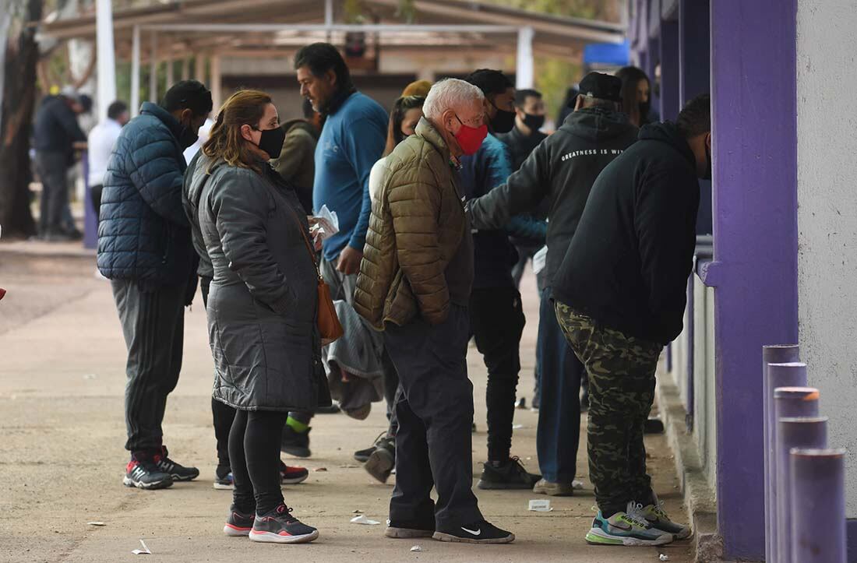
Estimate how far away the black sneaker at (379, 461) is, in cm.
1381.2
